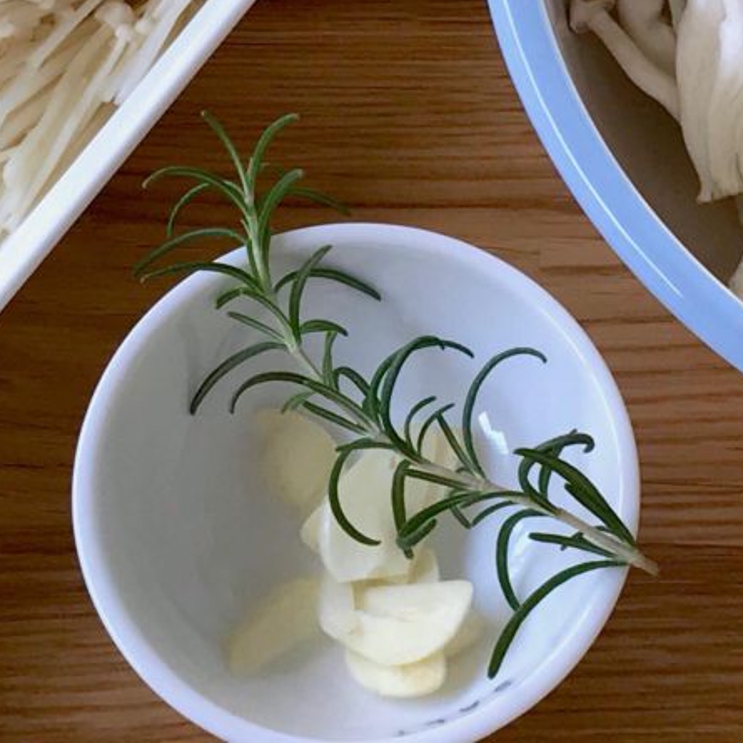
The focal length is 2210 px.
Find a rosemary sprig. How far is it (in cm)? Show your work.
Position in the image: (379, 386)
Edges: (154, 176), (580, 576)
Apparent size = √((580 − 154)² + (576 − 176)²) = 584 px
Physical size ≈ 9.8 cm
Depth = focal length × physical size / apparent size = 2210 × 9.8 / 584 = 37.1 cm
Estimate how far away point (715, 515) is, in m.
0.41
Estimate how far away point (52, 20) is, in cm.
44.0
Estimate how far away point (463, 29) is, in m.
0.45
